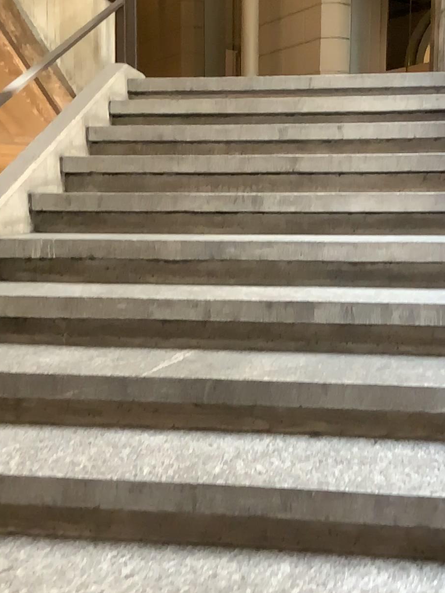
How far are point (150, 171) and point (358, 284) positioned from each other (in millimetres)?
1291

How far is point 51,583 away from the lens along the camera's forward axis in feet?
4.93

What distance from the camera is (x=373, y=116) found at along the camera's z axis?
362cm

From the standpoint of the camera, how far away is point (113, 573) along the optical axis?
1540mm

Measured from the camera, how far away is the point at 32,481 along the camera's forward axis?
171cm

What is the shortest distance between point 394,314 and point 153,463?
2.84ft

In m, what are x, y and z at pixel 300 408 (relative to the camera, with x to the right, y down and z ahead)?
(0.20, 0.28, 1.95)

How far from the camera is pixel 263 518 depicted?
161 cm

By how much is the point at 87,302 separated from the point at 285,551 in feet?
3.50

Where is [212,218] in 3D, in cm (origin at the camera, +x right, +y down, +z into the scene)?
(-4, -30, 295)

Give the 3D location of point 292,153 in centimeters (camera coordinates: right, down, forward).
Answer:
(31, -63, 339)

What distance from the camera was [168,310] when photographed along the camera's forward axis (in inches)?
91.6

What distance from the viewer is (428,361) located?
204 cm

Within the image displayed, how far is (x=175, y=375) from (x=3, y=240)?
1080mm

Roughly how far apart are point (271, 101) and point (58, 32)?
1056 millimetres

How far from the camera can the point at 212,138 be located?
3578mm

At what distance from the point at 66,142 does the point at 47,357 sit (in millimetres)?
1575

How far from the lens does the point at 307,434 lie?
1.88 meters
